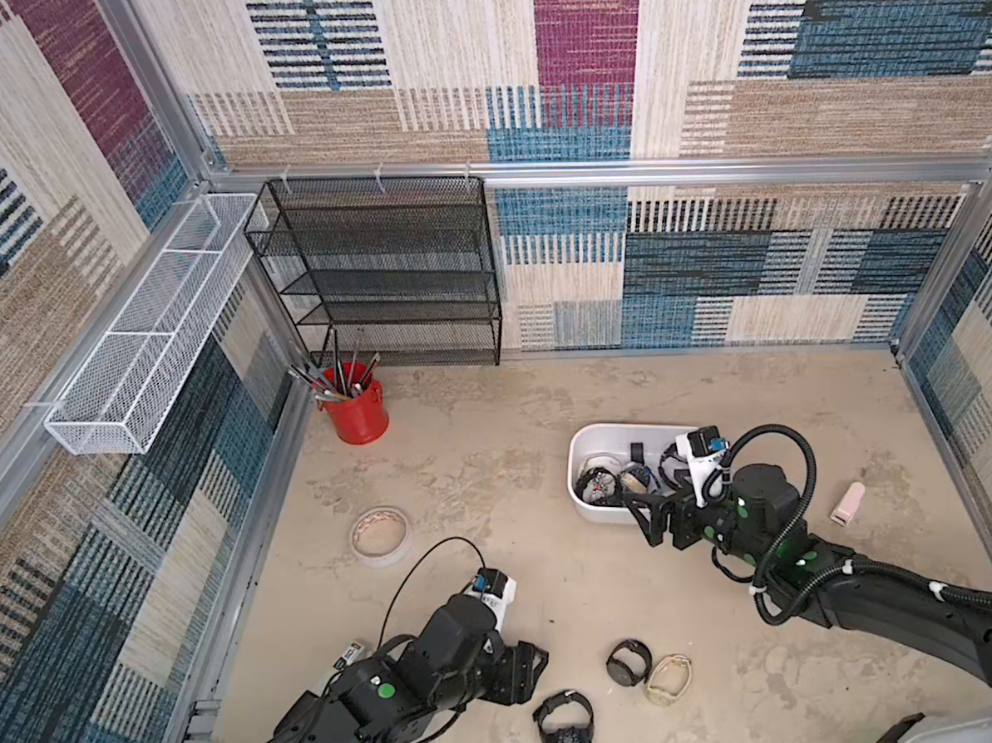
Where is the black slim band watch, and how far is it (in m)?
(629, 662), 0.862 m
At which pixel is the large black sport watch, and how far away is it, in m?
(596, 484), 1.023 m
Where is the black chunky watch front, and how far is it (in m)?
(566, 740), 0.762 m
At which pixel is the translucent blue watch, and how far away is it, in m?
(635, 479), 0.981 m
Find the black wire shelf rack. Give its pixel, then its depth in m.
(398, 270), 1.118 m
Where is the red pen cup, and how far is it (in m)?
(361, 418), 1.100 m
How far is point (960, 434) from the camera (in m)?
1.11
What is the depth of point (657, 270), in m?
1.14
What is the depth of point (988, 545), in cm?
102.3
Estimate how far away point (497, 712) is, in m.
0.82
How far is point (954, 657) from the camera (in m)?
0.51
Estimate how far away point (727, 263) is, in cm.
113.1
